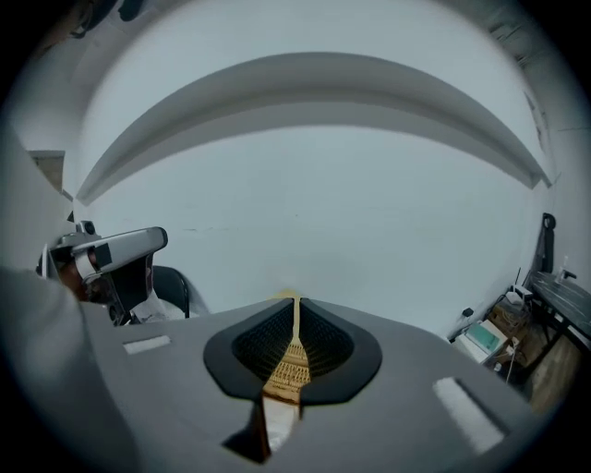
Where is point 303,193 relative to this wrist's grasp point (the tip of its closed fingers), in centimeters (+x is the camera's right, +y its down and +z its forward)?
(2.7, -17.9, 33.4)

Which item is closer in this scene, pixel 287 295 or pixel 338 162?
pixel 338 162

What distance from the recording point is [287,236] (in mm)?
475

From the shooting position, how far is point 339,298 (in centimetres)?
50.9

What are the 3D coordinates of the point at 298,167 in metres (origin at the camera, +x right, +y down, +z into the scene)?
(0.005, -0.209, 0.425)

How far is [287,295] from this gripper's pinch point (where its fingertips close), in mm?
423

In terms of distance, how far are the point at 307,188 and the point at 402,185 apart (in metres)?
0.330

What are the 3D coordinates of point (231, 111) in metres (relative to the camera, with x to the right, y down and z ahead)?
(-0.246, -0.455, 0.397)

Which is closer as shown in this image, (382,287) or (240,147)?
(240,147)

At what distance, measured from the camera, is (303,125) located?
1.291 feet

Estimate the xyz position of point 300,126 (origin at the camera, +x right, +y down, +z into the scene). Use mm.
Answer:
(12, -351, 395)

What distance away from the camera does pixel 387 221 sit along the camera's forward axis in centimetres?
42.9

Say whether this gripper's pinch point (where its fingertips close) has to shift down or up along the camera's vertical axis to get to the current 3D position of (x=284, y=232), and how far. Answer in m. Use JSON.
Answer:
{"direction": "up", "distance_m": 0.054}

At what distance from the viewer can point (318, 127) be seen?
1.284 ft

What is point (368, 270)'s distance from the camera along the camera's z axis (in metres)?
0.472

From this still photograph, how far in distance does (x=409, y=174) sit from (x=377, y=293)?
1.522ft

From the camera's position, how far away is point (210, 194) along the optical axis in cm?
47.1

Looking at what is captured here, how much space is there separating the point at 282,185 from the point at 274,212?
0.092 meters

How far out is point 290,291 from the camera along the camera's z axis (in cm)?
50.8

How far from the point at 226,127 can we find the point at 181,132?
24.8cm

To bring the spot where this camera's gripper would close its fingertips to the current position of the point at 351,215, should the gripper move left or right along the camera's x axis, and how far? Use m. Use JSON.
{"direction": "right", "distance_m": 0.185}

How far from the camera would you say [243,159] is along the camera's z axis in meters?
0.435

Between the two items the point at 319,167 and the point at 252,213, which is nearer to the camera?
the point at 319,167

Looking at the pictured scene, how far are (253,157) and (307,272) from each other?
44.8cm

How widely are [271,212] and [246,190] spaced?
119 millimetres
